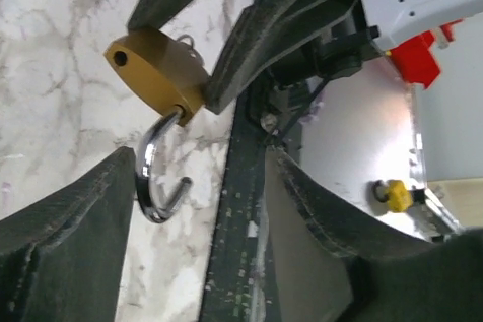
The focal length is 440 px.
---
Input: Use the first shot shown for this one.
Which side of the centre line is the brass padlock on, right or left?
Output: left
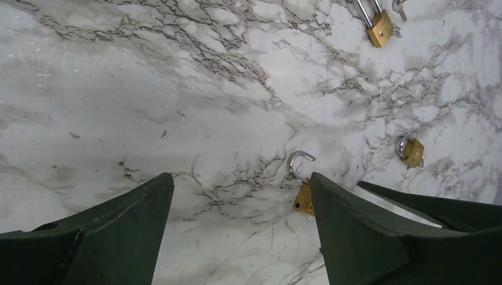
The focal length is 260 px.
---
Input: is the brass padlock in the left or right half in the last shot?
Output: right
